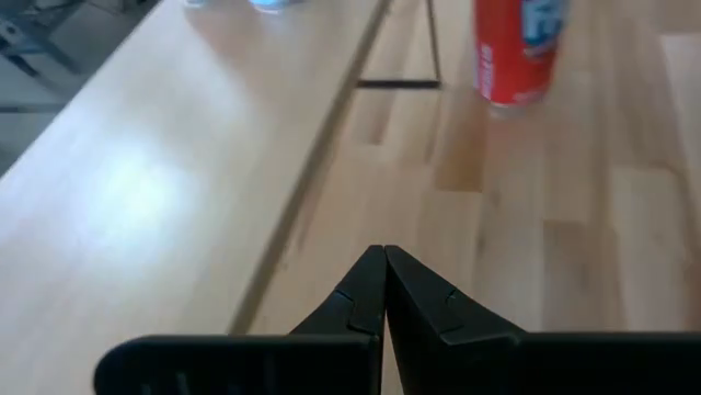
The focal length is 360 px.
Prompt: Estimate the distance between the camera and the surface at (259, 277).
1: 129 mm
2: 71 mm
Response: 1

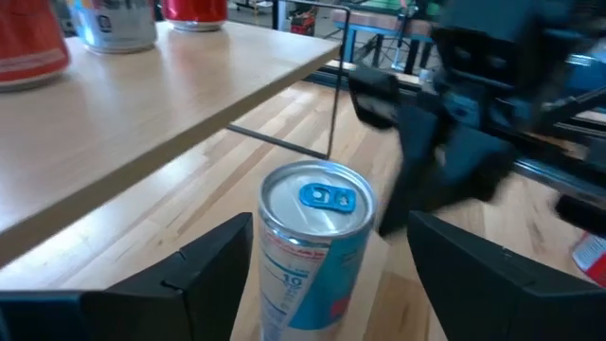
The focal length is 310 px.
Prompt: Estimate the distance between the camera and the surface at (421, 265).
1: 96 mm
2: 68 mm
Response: 1

